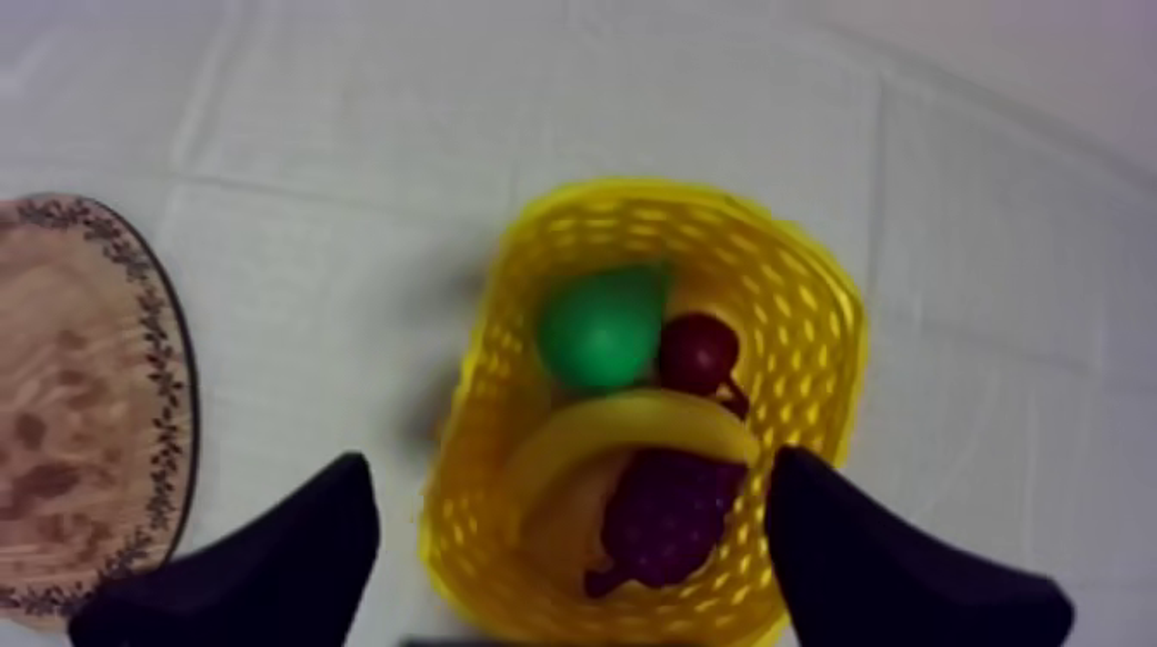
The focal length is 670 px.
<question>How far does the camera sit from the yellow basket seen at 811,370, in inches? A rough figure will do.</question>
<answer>About 13 inches.</answer>
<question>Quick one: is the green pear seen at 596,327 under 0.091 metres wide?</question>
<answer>Yep</answer>
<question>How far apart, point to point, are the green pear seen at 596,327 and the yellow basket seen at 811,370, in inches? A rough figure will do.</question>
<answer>Estimated: 5 inches.</answer>
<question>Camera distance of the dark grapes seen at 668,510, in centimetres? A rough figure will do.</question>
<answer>Approximately 33 centimetres.</answer>
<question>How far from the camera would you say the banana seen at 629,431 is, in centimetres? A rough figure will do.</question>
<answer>Roughly 33 centimetres from the viewpoint.</answer>
